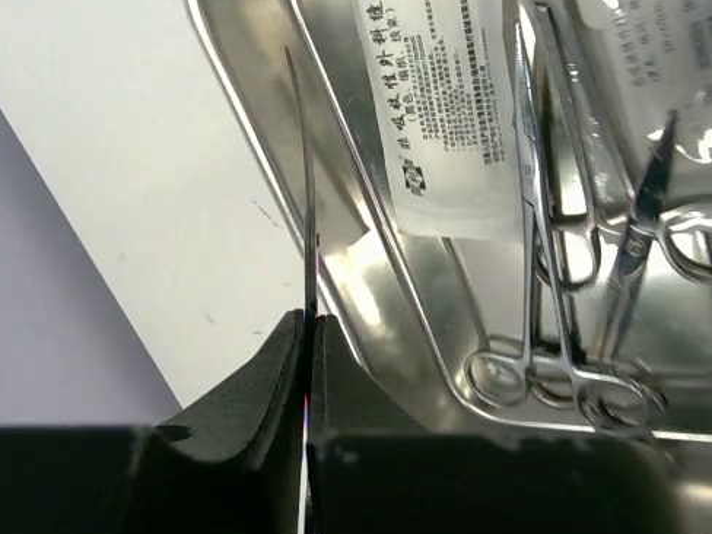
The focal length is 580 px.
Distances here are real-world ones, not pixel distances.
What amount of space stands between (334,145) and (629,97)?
0.106 meters

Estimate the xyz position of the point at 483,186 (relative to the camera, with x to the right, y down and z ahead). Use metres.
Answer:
(0.044, -0.028, 0.201)

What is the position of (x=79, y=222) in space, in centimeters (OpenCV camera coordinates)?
(-19.2, -3.1, 38.9)

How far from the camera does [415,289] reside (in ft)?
0.817

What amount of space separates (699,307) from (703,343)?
15mm

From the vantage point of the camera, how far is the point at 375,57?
0.644ft

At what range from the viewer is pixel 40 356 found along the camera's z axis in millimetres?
400

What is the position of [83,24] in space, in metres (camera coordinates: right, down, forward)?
(-0.140, -0.125, 0.286)

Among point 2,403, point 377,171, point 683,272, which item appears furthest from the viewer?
point 2,403

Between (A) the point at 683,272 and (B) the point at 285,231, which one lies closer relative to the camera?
(A) the point at 683,272

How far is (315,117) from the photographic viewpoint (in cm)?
22.1

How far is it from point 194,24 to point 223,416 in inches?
5.99

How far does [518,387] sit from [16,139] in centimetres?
38.3

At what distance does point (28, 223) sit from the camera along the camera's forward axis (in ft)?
1.326

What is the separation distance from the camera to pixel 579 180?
0.184 m

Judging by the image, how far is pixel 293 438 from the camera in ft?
0.262

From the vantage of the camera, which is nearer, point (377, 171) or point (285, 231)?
point (377, 171)

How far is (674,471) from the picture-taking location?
0.708ft

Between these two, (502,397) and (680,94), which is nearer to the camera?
(680,94)

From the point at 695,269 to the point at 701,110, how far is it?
0.052 meters

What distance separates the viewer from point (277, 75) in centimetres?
21.0

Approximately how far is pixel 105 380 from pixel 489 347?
0.317 m

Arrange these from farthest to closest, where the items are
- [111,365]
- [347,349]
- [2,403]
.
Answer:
[111,365], [2,403], [347,349]
